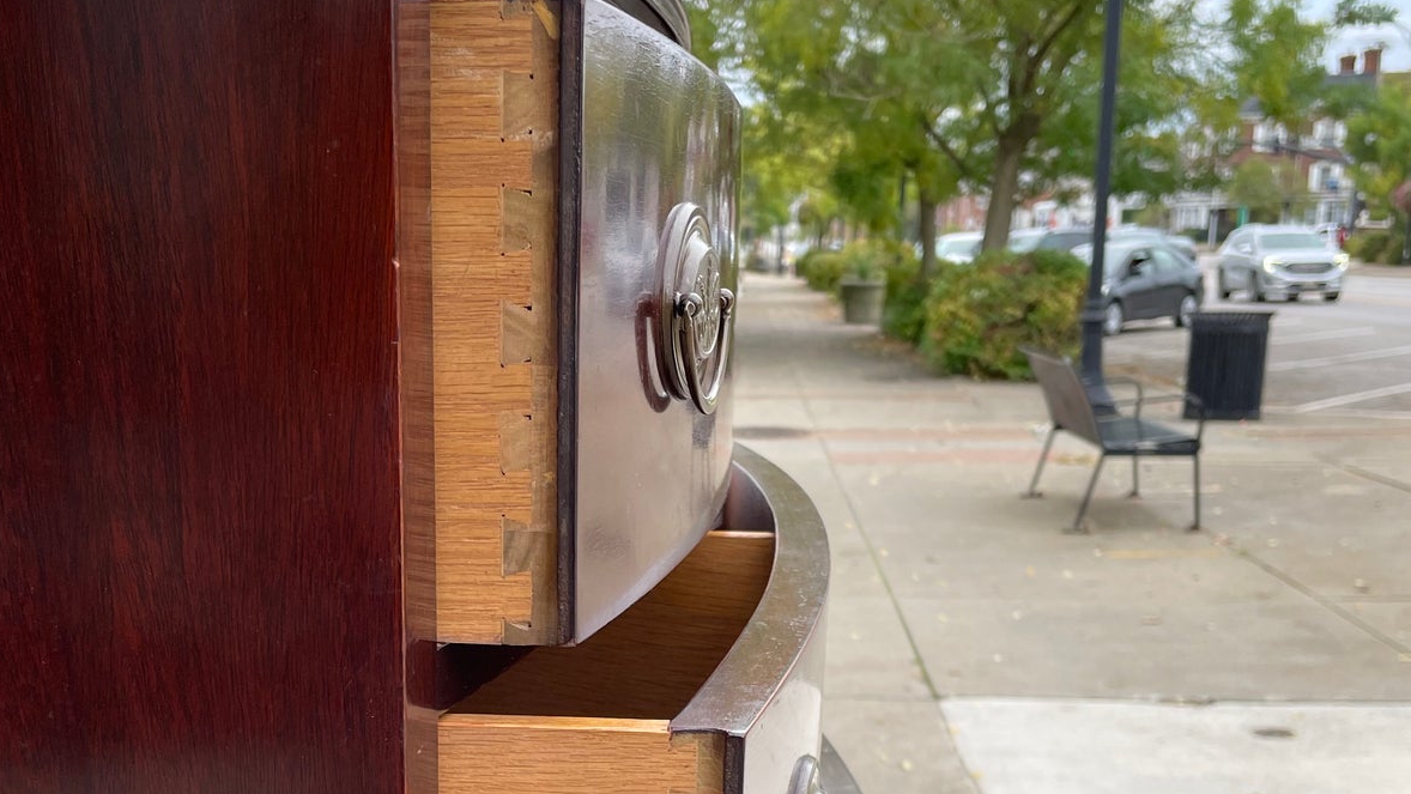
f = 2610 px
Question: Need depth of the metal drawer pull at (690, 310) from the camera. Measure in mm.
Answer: 806

